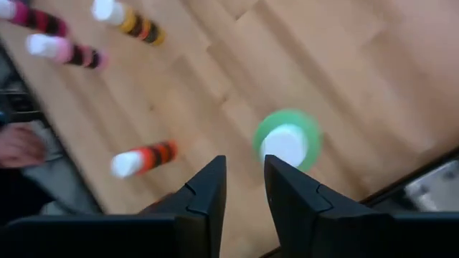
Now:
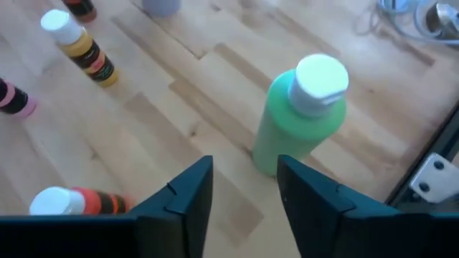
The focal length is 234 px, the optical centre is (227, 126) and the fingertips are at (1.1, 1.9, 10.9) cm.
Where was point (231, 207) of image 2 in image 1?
[247, 163]
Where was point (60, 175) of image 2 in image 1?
[130, 121]
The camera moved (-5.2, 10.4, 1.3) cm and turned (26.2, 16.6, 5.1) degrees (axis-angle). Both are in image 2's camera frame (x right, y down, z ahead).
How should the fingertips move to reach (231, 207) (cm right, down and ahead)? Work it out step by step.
In image 1: (247, 163)
Lens distortion: small
With the camera's turn undone = (247, 163) rotated by (-26.2, -16.6, -5.1) degrees = (184, 294)
Disparity in y = 294 - 207 = 87 px
Pixels from centre = 294 - 126 = 168 px
Depth = (focal length * move down - pixels from centre * move ahead) / disparity = (234 * 10.4 - 168 * 1.3) / 87 = (2433.6 - 218.4) / 87 = 2215.2 / 87 = 25.5 cm
Right of the camera = (x - centre x) * depth / focal length = (231 - 227) * 25.5 / 234 = 0.4 cm
Down from the camera = (y - centre y) * depth / focal length = (207 - 126) * 25.5 / 234 = 8.8 cm
Offset = (right, down, depth) - fingertips = (0.4, 8.8, 25.5) - (1.1, 1.9, 10.9) = (-0.7, 6.9, 14.6) cm
Would closing now pinch that exact spot? no
